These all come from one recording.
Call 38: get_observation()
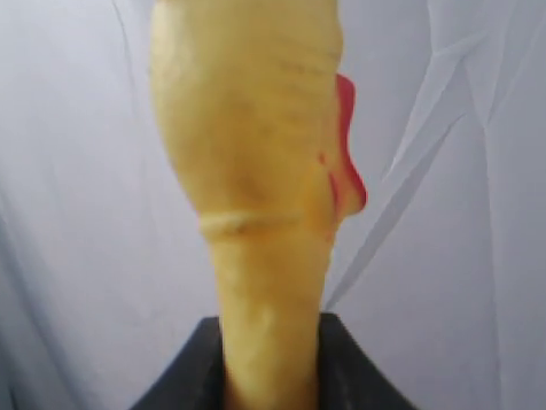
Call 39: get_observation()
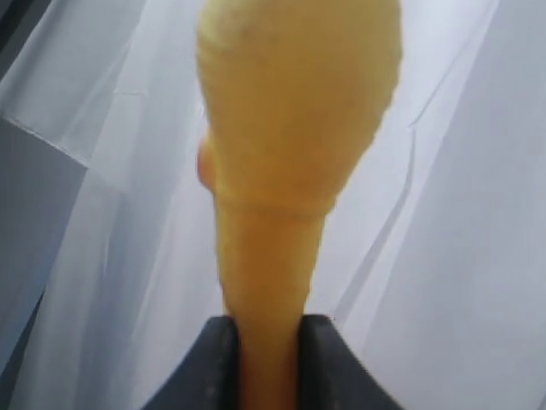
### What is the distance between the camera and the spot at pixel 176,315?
59.1 centimeters.

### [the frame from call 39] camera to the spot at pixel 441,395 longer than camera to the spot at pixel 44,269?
No.

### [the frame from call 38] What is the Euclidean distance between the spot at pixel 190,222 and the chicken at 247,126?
42.4 centimeters.

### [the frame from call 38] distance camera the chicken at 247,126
9.0 centimeters.

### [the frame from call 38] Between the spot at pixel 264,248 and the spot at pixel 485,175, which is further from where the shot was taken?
The spot at pixel 485,175.

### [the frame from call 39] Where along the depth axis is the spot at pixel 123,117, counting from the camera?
71.2 centimeters.

